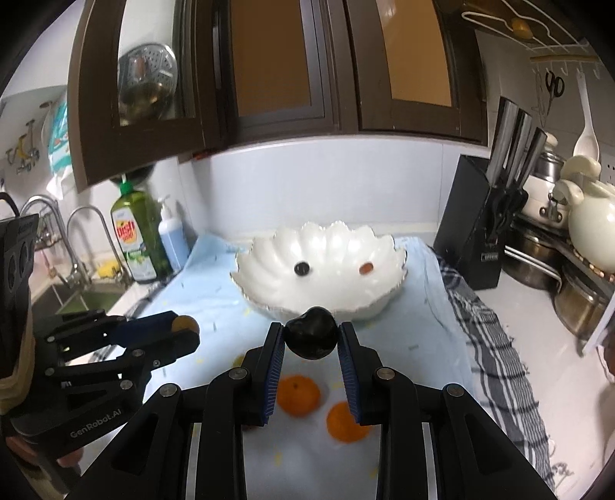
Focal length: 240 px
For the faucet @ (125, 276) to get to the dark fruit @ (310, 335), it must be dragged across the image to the right.
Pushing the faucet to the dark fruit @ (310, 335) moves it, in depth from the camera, closer
